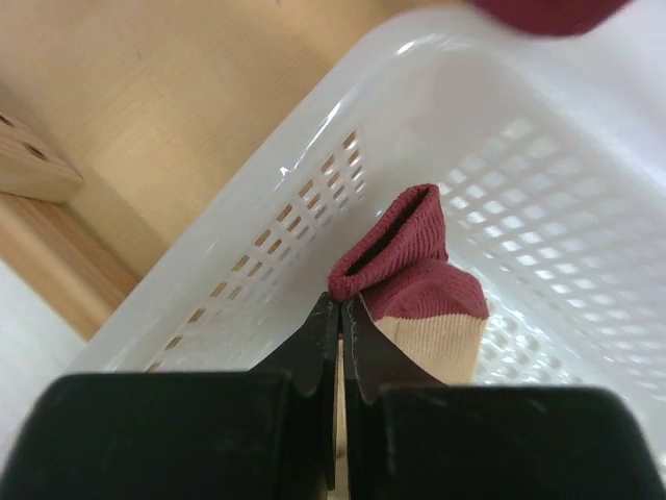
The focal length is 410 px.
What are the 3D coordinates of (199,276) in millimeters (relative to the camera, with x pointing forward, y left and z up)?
(112, 38, -7)

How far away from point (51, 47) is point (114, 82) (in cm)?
3.6

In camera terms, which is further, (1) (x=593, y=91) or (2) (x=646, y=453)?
(1) (x=593, y=91)

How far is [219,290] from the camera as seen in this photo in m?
0.124

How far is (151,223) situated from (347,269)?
11.9 cm

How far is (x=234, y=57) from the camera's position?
0.211 meters

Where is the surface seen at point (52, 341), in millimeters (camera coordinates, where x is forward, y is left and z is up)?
(205, 146, -46)

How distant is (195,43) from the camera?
0.689 feet

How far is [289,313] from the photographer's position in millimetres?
199

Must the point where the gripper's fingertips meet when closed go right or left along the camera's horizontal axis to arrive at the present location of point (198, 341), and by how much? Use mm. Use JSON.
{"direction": "left", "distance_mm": 48}

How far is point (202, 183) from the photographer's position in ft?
0.685

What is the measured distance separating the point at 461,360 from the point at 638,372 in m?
0.096

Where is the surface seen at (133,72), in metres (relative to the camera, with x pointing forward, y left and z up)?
(0.208, 0.106, 0.092)

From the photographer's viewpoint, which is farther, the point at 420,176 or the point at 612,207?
the point at 420,176

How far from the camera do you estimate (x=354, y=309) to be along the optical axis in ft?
0.396

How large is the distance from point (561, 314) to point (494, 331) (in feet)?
0.110

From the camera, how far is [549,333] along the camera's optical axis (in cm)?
21.4

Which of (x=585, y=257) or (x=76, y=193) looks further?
(x=76, y=193)

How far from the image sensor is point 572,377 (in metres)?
0.216

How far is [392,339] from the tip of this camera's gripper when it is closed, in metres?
0.052

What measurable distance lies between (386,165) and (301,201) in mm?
56

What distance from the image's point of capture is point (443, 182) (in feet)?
0.589

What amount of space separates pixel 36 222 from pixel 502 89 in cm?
18.5

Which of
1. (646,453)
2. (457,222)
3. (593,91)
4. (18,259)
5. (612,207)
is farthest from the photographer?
(593,91)

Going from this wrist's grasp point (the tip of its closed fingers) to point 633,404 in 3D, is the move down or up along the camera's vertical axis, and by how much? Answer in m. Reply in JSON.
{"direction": "down", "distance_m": 0.063}

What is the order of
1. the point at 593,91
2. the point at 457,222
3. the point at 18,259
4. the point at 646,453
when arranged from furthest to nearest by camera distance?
the point at 593,91 > the point at 457,222 > the point at 18,259 > the point at 646,453

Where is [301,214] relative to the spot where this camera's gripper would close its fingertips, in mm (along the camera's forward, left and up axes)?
(-10, 14, 32)
